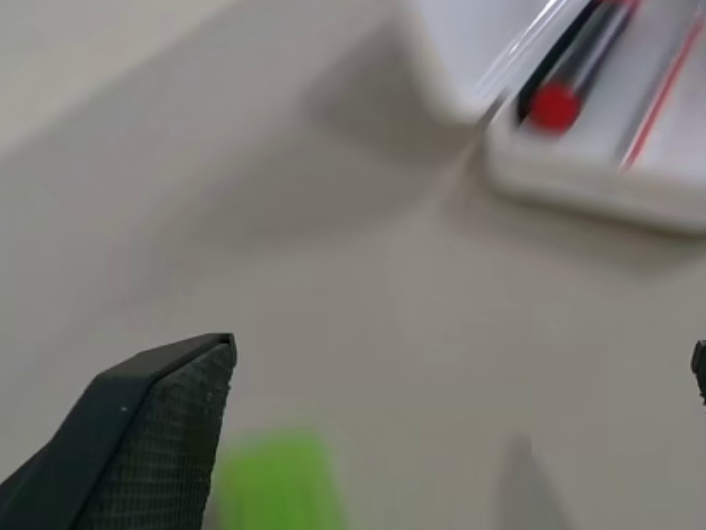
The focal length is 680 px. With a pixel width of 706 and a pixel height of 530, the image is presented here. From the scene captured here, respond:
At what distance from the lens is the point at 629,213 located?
20.4cm

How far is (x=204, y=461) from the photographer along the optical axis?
0.297 ft

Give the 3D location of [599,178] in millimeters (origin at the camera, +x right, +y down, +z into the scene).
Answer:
(75, -26, 204)

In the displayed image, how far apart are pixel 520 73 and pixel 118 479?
8.42 inches

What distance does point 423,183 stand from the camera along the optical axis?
24.3 cm

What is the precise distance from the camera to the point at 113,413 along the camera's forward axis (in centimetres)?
7.1

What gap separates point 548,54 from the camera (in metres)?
0.255

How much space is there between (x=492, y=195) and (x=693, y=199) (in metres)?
0.066

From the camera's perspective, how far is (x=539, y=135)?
0.794 feet

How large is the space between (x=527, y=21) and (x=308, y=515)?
0.191 meters

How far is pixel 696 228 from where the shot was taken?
19.4cm

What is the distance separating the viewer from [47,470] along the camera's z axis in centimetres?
6.4

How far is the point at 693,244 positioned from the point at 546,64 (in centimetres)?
9.4

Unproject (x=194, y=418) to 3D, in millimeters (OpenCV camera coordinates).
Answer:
(-20, 19, 86)

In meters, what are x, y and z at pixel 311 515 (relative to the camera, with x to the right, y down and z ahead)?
(-0.009, 0.052, 0.139)

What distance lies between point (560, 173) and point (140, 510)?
17.5cm

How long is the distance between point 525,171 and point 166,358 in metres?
0.159

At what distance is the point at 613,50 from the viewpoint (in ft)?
0.939
